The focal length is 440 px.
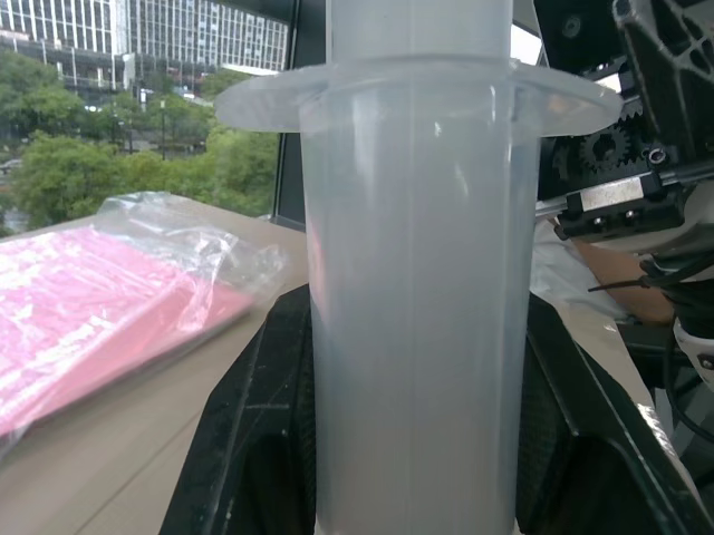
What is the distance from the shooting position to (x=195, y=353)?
0.37 m

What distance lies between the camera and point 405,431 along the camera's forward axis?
6.3cm

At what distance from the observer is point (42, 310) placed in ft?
1.11

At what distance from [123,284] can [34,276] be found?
0.234 feet

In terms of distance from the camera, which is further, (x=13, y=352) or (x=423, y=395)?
(x=13, y=352)

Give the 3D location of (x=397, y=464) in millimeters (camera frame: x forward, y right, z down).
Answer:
(65, 5, 29)

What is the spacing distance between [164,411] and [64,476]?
0.232 ft

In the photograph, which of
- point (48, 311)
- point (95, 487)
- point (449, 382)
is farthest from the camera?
point (48, 311)

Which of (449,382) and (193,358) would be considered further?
(193,358)

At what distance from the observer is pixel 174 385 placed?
33.3cm

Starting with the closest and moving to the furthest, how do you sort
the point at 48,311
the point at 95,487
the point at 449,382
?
the point at 449,382 → the point at 95,487 → the point at 48,311

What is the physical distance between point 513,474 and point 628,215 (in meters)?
0.09

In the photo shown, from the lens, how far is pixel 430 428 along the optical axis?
0.06 m

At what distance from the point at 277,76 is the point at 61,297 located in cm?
38.5

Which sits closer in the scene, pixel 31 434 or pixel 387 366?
pixel 387 366

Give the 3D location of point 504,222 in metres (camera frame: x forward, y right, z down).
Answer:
(0.061, 0.020, -0.006)

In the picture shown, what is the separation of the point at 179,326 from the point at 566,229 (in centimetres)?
32.5

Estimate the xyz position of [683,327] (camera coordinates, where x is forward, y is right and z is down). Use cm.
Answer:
(26.9, 19.9, 3.6)

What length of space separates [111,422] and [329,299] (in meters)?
0.29

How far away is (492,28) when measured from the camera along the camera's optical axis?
0.06 meters

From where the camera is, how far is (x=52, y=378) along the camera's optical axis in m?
0.28

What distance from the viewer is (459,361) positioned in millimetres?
61

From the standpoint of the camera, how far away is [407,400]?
62mm
